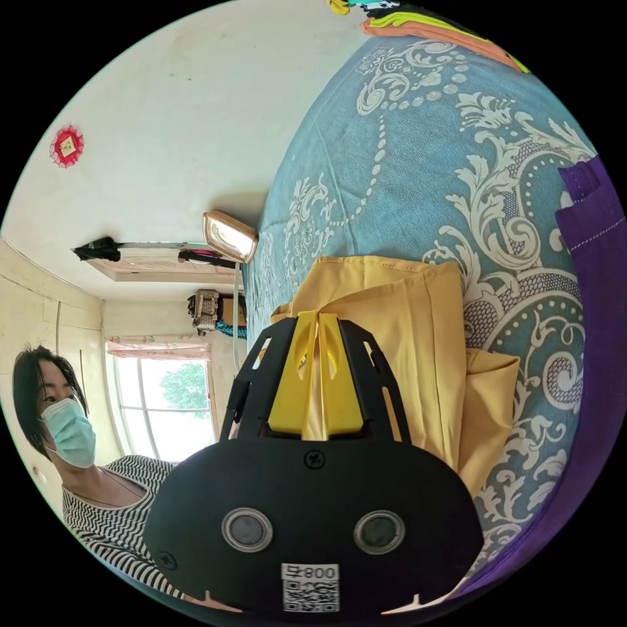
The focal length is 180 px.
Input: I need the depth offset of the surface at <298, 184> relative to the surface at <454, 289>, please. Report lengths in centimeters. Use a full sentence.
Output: Along the optical axis, the surface at <298, 184> is offset behind the surface at <454, 289> by 32.5 centimetres.
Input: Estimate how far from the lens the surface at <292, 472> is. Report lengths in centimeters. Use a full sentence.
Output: The camera is separated from the surface at <292, 472> by 4.1 centimetres.
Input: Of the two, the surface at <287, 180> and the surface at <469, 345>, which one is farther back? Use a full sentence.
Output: Comparing the surface at <287, 180> with the surface at <469, 345>, the object at greater depth is the surface at <287, 180>.
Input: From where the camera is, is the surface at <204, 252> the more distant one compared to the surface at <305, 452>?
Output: yes
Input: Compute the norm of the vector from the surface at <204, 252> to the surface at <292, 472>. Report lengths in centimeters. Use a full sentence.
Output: A straight line from the surface at <204, 252> to the surface at <292, 472> would be 164.6 centimetres long.
